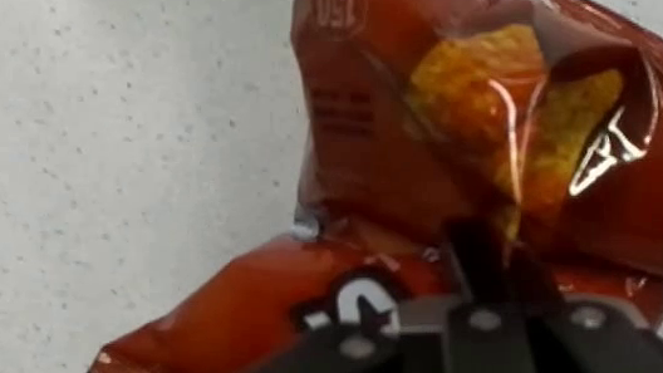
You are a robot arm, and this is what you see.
From the packet at (423,117), how far is the point at (657,220) (centimetres)? Reply in plain English.

The distance of the packet at (423,117) from the point at (657,220) is about 4.2 cm.

How far are the point at (172,289) and the point at (25,123) from each other (centimetres)? Reply in plain English.

The 3D distance between the point at (172,289) and the point at (25,123) comes to 9.2 cm.

What's the camera's distance to the packet at (423,117) (centimetres)? Reply in plain English.

Looking through the camera, the packet at (423,117) is about 15.6 cm away.

Depth comparison between the point at (548,300) and the point at (172,289): which is farther? Reply in plain English.

Comparing the point at (548,300) with the point at (172,289), the object at greater depth is the point at (172,289).

Estimate how far from the lens the point at (455,0) is. Answer in centimetres. Reply in plain English.

The z-distance from the camera to the point at (455,0) is 15.7 cm.

how far apart the point at (548,300) and the point at (162,112)
Answer in centimetres. Reply in plain English.

Measured in 3D, the distance from the point at (548,300) to the point at (162,112) is 24.8 cm.

Estimate the camera's range to the point at (369,364). Answer in centimetres. Reply in plain English.

Along the camera's viewing axis, the point at (369,364) is 11.7 cm out.

How far away does the point at (657,220) sit from the point where this was shot (centimetres)? Reply in plain English.

The range from the camera to the point at (657,220) is 15.2 cm.

